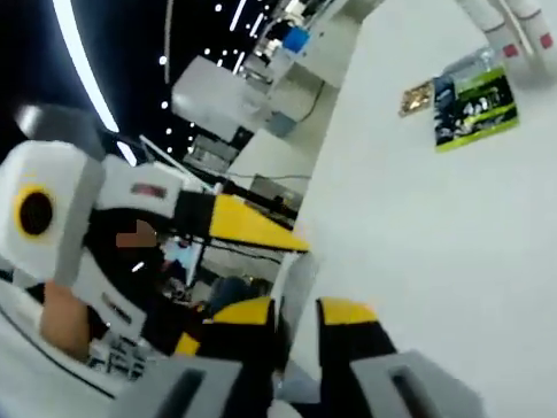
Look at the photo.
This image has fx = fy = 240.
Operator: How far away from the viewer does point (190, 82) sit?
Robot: Approximately 371.6 cm.
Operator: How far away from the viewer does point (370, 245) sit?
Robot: Approximately 29.2 cm.
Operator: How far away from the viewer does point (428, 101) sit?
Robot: Approximately 27.3 cm.
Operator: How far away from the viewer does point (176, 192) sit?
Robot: Approximately 11.0 cm.
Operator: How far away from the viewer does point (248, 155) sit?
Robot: Approximately 207.9 cm.
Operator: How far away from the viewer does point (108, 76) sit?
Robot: Approximately 218.8 cm.
